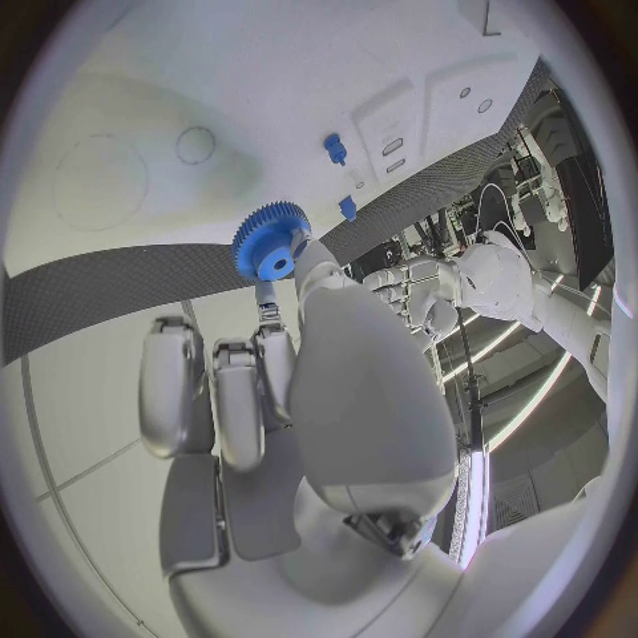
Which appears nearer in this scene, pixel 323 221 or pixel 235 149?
pixel 235 149

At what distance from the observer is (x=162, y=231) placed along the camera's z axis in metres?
0.11

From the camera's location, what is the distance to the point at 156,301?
207 mm

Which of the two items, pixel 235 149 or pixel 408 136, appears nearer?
pixel 235 149

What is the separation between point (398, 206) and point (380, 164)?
0.20m

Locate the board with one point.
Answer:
[201, 80]

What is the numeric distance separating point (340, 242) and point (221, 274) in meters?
0.27

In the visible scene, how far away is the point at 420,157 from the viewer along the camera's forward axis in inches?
6.75

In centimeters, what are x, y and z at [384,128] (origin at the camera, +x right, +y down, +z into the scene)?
(6.2, -13.4, 11.6)

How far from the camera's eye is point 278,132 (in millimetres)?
94

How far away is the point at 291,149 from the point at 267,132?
27 mm

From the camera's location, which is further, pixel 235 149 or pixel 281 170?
pixel 281 170

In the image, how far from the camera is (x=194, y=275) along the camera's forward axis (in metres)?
0.22

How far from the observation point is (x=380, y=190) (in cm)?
23.3

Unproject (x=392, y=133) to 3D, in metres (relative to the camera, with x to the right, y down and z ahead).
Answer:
(0.074, -0.138, 0.124)

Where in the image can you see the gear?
(273, 245)

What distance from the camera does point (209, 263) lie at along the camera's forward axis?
8.56 inches

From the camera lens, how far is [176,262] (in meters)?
0.17

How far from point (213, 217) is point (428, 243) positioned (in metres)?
0.80
